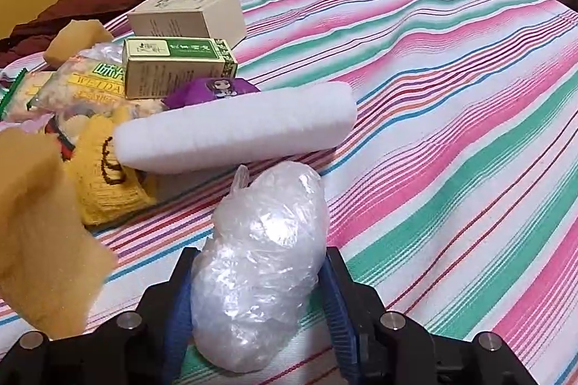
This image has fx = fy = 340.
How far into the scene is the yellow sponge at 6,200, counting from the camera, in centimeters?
8.6 cm
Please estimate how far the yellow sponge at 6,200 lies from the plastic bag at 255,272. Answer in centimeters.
8.4 cm
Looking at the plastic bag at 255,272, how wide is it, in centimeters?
3.7 cm
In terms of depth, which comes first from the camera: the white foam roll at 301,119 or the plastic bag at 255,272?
The plastic bag
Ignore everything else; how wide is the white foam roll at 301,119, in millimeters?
26 mm
